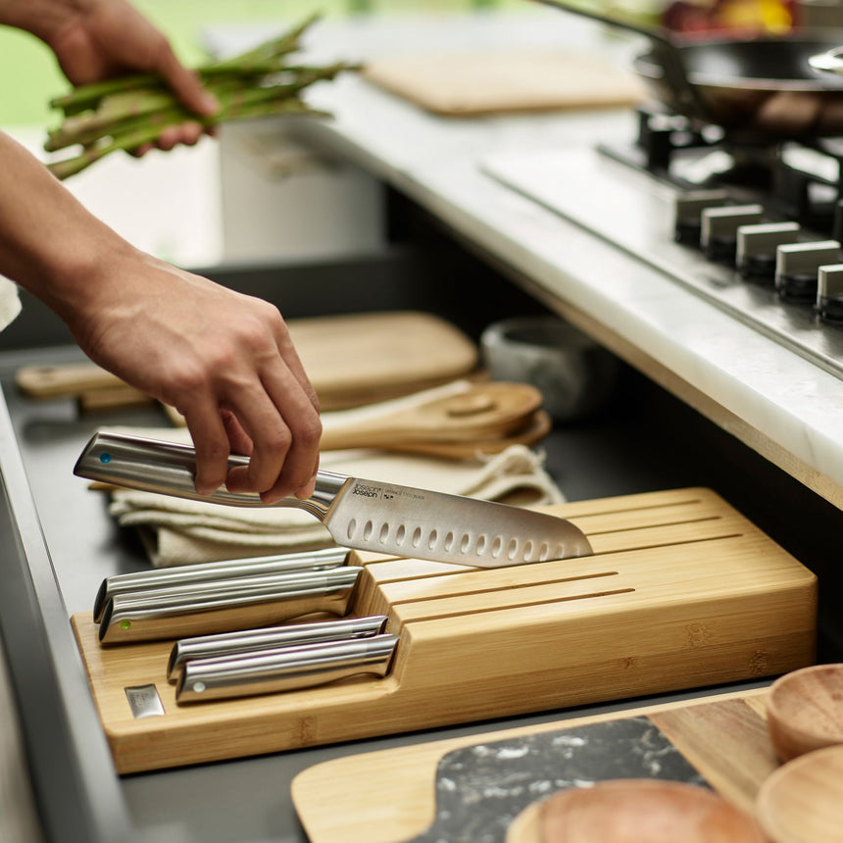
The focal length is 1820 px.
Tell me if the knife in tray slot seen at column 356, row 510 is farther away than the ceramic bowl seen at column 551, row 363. no
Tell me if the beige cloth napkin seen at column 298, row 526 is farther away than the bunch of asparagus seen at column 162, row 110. no
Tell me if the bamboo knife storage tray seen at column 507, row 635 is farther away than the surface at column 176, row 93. no
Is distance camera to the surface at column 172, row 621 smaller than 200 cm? yes
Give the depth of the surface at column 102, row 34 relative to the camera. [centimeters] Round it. 136 cm
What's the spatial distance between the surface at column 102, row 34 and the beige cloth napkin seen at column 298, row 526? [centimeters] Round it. 50 cm
